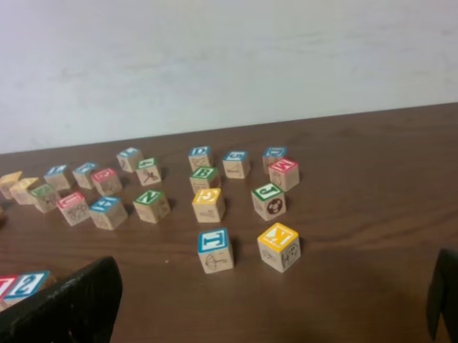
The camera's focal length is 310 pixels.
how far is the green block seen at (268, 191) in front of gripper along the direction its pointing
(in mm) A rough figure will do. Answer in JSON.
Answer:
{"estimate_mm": 253}
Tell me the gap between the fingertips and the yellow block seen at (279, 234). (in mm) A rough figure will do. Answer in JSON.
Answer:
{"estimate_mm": 212}
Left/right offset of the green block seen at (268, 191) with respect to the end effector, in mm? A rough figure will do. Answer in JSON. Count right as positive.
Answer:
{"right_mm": -5}
